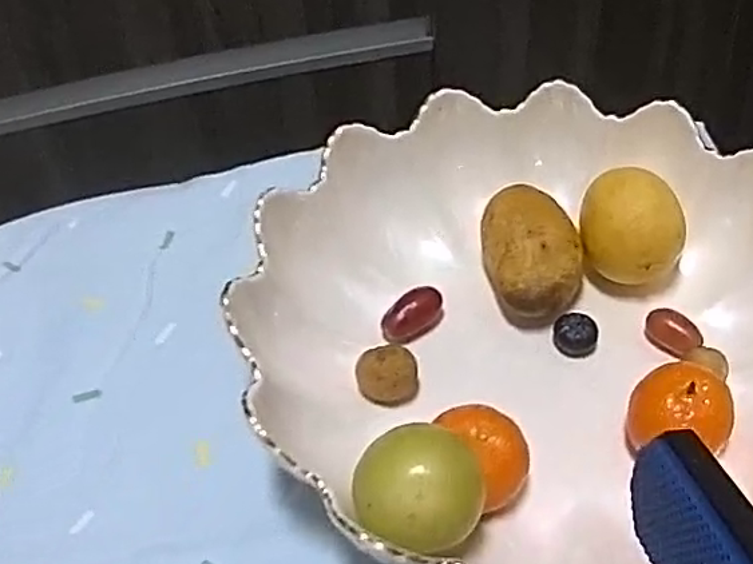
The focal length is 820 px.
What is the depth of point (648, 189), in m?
0.374
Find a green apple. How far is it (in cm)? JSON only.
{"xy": [415, 484], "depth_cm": 26.2}
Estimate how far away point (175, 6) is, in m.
0.687
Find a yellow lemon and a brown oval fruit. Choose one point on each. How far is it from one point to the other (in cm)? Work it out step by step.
Yellow lemon: pixel (630, 226), depth ≈ 36.9 cm
Brown oval fruit: pixel (531, 247), depth ≈ 38.1 cm
Gap across the image ≈ 4.8 cm
Depth gap = 38.1 - 36.9 = 1.2 cm
Distance = √(gap across the image² + depth gap²) = √(4.8² + 1.2²) = 4.9 cm
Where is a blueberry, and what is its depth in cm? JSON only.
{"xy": [574, 333], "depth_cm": 36.6}
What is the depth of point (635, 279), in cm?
37.9
